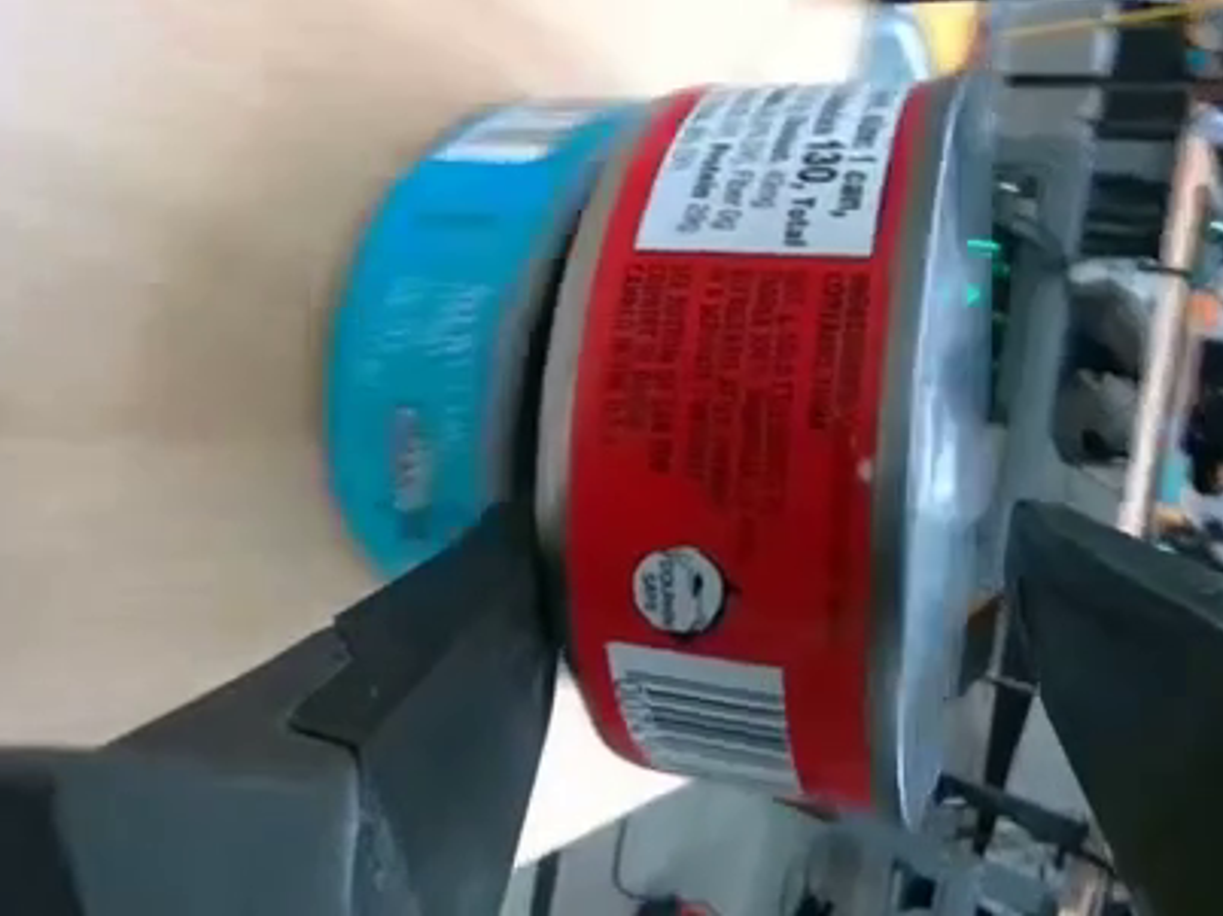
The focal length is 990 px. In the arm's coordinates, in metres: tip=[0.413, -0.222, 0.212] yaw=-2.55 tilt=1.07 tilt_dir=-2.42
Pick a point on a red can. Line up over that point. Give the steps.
Red can: pixel (746, 430)
Going straight down, the gripper lands at: (477, 468)
Gap right in the image: about -0.010 m, after correcting for the viewing angle (in raw pixels, the point is right of the landing spot)
Gap up in the image: about 0.015 m
Image right, in the arm's axes = (cos(yaw), sin(yaw)) = (cos(-2.55), sin(-2.55)) = (-0.830, -0.558)
Image up, in the arm's axes = (-sin(yaw), cos(yaw)) = (0.558, -0.830)
Move = gap right * image right + gap up * image up = -0.010 * (-0.830, -0.558) + 0.015 * (0.558, -0.830) = (0.017, -0.007) m
New position = tip + move = (0.413, -0.222) + (0.017, -0.007) = (0.430, -0.229) m
Distance to move = sqrt(0.017^2 + (-0.007)^2) = 0.018 m
Lined up before the move (within 0.02 m)? 0.018 < 0.02, so yes
